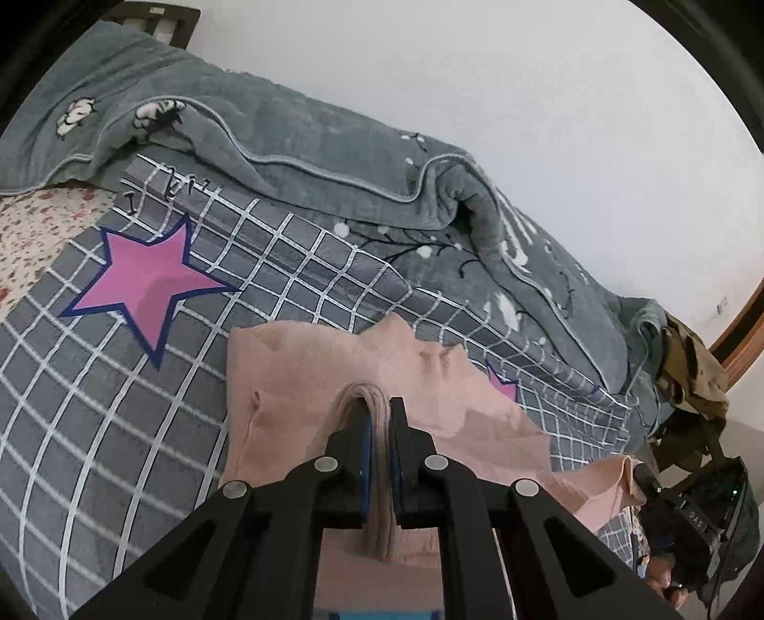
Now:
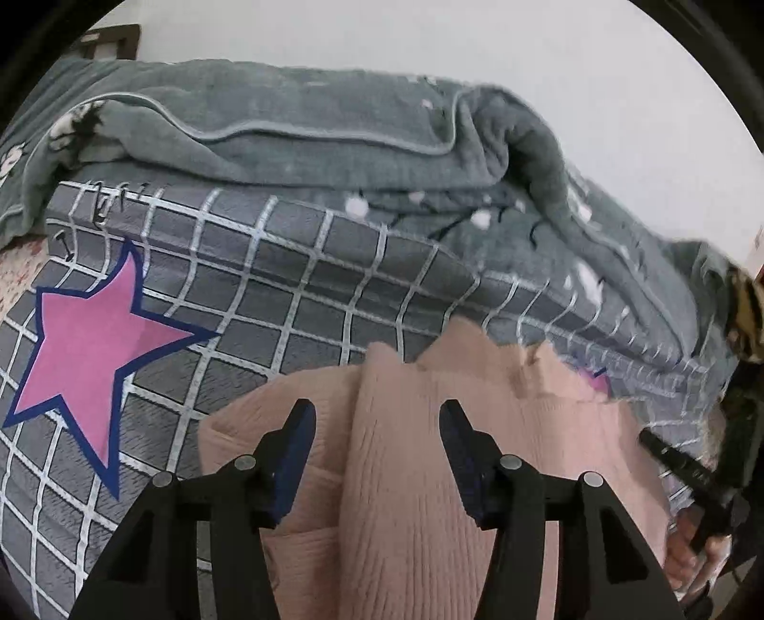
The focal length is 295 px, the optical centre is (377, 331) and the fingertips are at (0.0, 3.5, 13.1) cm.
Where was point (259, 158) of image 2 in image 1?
[285, 183]
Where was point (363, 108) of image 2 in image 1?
[361, 157]
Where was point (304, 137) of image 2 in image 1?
[317, 175]
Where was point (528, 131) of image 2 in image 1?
[473, 194]
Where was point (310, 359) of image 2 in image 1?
[294, 317]
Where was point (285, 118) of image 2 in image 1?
[307, 158]
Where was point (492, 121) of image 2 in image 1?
[447, 183]
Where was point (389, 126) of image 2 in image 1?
[376, 175]
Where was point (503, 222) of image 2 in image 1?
[440, 256]
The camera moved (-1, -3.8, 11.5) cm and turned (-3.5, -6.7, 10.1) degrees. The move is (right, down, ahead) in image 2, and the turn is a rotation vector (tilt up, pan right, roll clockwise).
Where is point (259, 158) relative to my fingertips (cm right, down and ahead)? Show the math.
Match in image 1: (285, 183)
Lens distortion: large, but it mostly cancels out here
Corrected for the turn = (285, 183) rotated by (3.5, 6.7, -10.1) degrees = (294, 181)
Shift in x = 294 − 259 = 35 px
Pixels from centre = 294 − 377 = -83 px
Depth = (focal length × move right − pixels from centre × move ahead) ÷ shift = (295 × (-1) − (-83) × 11.5) ÷ 35 = (-295 − (-954.5)) ÷ 35 = 659.5 ÷ 35 = 18.8 cm
Right of the camera ≈ -9.3 cm
Down from the camera ≈ -13.6 cm
Offset = (right, down, depth) − fingertips = (-9.3, -13.6, 18.8) − (0.0, 3.5, 13.1) = (-9.3, -17.1, 5.7) cm
Would closing now pinch that exact spot? no
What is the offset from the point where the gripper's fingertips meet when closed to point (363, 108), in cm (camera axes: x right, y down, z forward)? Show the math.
Match in image 1: (361, 157)
Lens distortion: too large to triangulate
Estimated depth ≈ 21.4 cm
Right of the camera ≈ -1.3 cm
Down from the camera ≈ -20.6 cm
Offset = (right, down, depth) − fingertips = (-1.3, -20.6, 21.4) − (0.0, 3.5, 13.1) = (-1.3, -24.1, 8.3) cm
Would closing now pinch that exact spot? no
